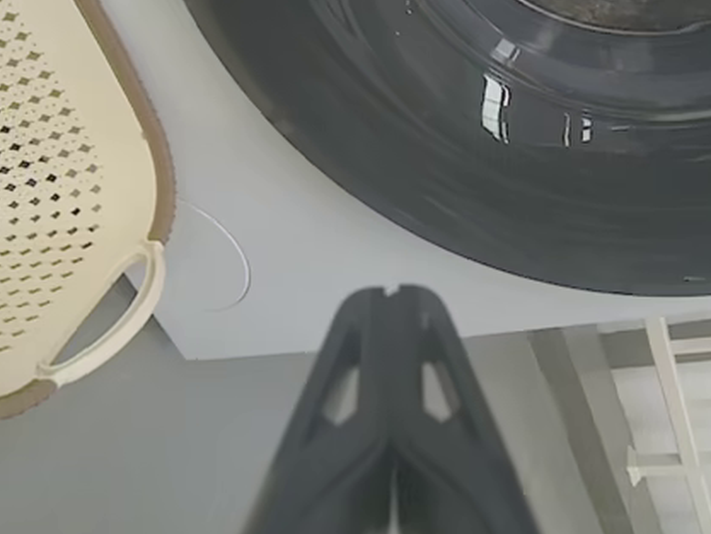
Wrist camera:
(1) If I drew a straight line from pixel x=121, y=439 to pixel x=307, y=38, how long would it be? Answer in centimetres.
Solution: 35.0 cm
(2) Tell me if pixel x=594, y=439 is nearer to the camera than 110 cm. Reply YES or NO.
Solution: NO
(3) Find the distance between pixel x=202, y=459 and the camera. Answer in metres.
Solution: 0.695 m
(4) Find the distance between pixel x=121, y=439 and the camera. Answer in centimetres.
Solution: 62.2 cm
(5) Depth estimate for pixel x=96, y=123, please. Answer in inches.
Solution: 19.3 in
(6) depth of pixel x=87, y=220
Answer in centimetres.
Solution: 50.2 cm
